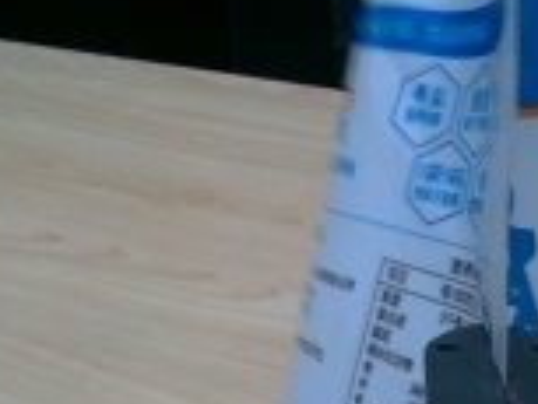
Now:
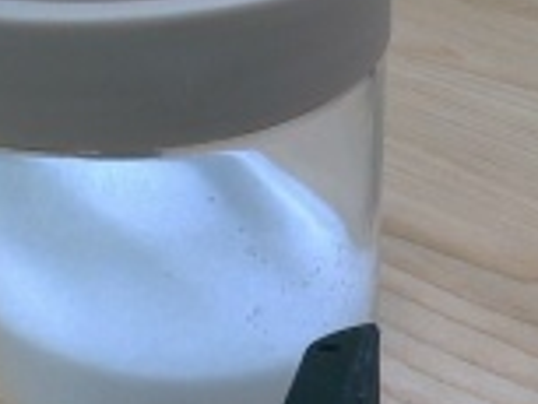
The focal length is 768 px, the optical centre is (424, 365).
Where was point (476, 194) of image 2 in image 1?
[93, 389]
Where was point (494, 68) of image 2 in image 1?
[153, 261]
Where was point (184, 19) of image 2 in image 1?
out of view
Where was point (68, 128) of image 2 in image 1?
out of view
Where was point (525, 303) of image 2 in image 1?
out of view
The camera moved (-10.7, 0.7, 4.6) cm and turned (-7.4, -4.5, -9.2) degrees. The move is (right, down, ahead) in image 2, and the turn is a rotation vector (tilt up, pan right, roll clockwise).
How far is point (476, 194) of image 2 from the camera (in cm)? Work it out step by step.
In image 1: (93, 389)
Lens distortion: small
With the camera's turn undone = (93, 389) rotated by (7.4, 4.5, 9.2) degrees = (168, 243)
Parallax in x = 168 - 476 = -308 px
Pixels from centre = 168 - 424 = -256 px
Depth = (focal length * move right - pixels from centre * move ahead) / parallax = (768 * (-10.7) - (-256) * 4.6) / (-308) = (-8217.6 - (-1177.6)) / (-308) = -7040 / (-308) = 22.9 cm
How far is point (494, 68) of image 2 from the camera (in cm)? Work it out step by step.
In image 1: (153, 261)
Lens distortion: small
With the camera's turn undone = (153, 261) rotated by (7.4, 4.5, 9.2) degrees = (240, 124)
Parallax in x = 240 - 494 = -254 px
Pixels from centre = 240 - 424 = -184 px
Depth = (focal length * move right - pixels from centre * move ahead) / parallax = (768 * (-10.7) - (-184) * 4.6) / (-254) = (-8217.6 - (-846.4)) / (-254) = -7371.2 / (-254) = 29.0 cm
